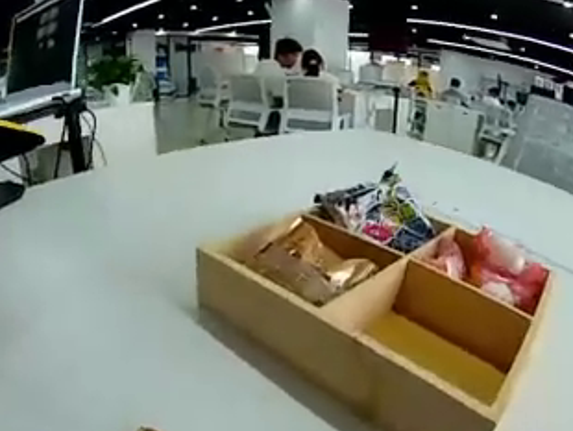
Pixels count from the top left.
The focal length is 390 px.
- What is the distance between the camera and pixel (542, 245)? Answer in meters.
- 0.449 meters.
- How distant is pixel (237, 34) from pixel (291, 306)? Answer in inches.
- 241.4 inches.
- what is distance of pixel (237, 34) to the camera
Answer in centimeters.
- 556.2 centimeters.
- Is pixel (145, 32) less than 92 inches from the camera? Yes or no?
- No.
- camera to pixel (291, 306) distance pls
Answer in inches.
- 7.9 inches.
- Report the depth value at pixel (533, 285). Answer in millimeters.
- 251 millimeters.
